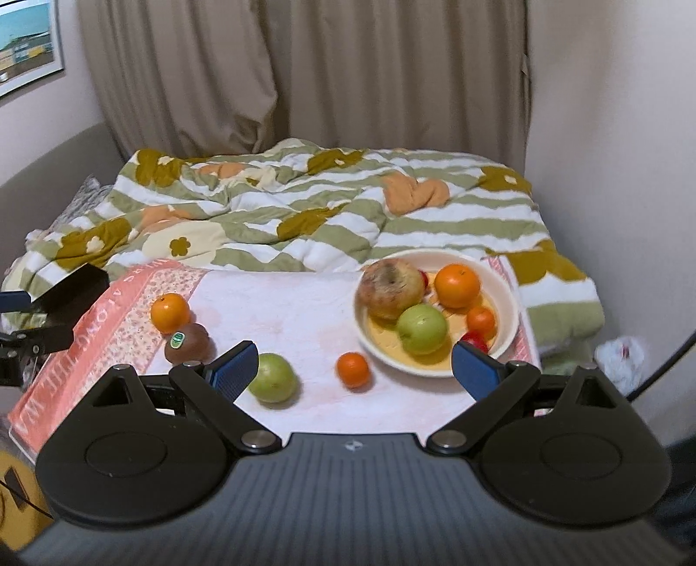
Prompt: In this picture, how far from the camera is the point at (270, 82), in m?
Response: 1.174 m

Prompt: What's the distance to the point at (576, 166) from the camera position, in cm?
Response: 81.2 cm

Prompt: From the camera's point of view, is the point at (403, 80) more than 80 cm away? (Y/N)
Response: Y

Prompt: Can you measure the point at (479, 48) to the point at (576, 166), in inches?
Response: 26.5 in

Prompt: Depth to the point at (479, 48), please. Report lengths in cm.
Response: 105.2 cm

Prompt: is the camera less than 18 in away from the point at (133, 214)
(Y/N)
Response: N

